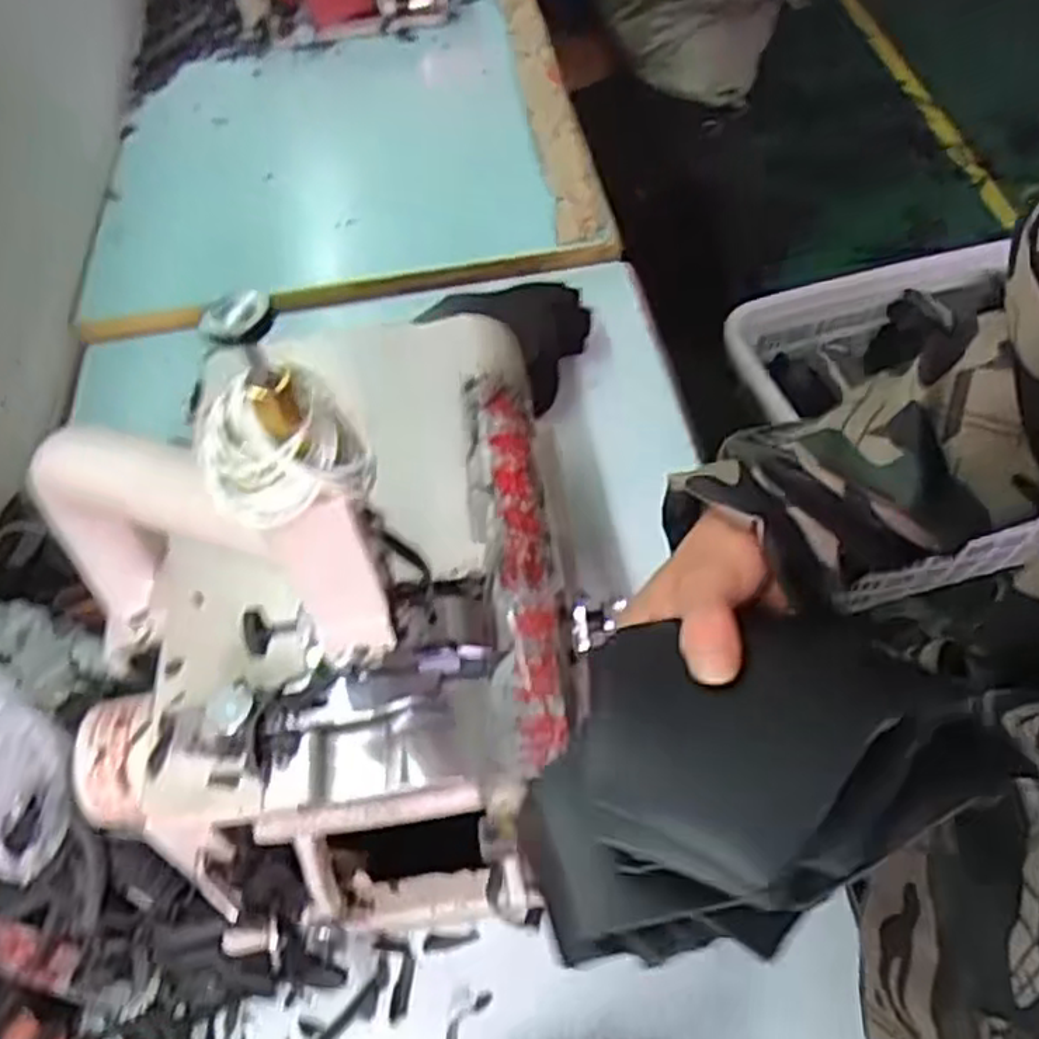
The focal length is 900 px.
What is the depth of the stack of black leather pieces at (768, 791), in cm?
32.7
